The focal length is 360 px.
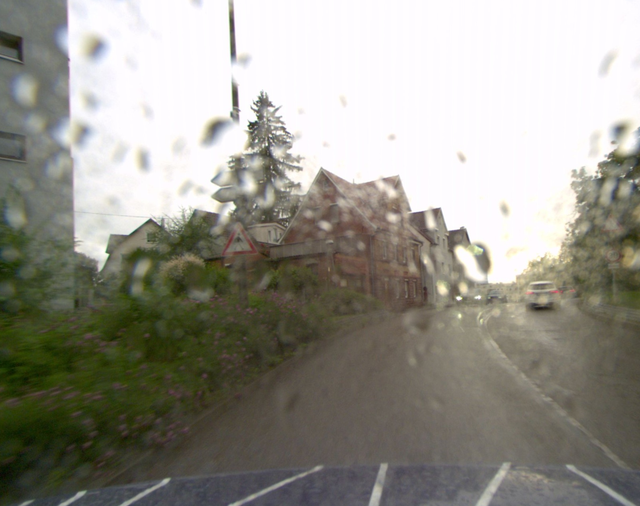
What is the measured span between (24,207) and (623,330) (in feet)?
56.5

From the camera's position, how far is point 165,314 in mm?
5589

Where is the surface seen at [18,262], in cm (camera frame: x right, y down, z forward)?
(-460, 20, 669)

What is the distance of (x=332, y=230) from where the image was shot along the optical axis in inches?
1085

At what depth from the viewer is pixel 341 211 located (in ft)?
89.3

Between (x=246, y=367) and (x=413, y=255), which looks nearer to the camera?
(x=246, y=367)

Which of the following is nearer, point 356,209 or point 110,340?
point 110,340

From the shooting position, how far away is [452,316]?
56.8 feet

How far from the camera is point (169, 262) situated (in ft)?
87.1

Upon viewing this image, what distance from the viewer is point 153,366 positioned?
5264mm

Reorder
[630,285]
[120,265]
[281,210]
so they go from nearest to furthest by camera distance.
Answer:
[630,285]
[281,210]
[120,265]

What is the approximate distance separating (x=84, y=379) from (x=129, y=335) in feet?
5.50

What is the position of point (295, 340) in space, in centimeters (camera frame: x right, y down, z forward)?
(-48, 203, 846)

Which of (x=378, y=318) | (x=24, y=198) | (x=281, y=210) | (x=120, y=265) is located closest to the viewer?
(x=24, y=198)

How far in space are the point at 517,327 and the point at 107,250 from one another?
5036 centimetres

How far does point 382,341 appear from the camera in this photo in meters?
10.2

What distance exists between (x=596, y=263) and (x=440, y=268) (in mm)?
15516

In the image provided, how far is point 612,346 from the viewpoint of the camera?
740 centimetres

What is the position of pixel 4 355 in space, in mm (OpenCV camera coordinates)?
(-3101, 1058, 4248)

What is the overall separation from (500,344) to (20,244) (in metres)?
9.72

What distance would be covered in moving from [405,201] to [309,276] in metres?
14.7

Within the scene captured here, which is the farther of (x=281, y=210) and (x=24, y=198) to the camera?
(x=281, y=210)

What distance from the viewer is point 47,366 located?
4480 mm
